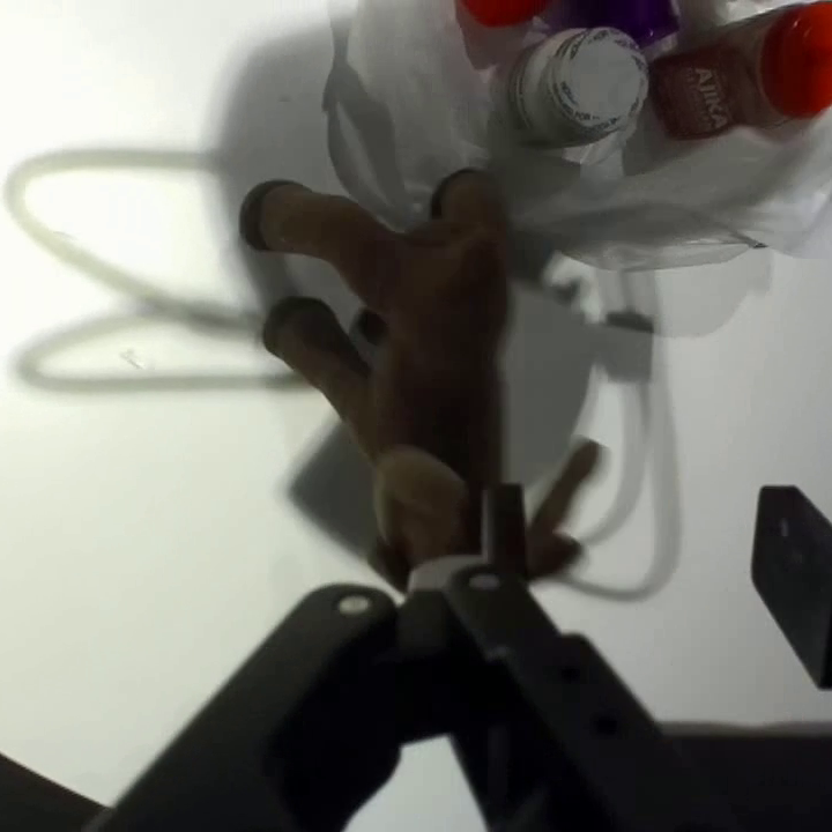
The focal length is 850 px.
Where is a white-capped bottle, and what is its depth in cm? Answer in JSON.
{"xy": [582, 83], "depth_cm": 33.7}
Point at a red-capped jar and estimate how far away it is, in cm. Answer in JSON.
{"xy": [754, 69], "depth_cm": 35.2}
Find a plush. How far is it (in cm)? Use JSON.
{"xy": [442, 325], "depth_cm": 32.1}
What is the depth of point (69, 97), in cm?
35.1
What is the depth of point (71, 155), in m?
0.357
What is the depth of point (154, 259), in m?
0.377
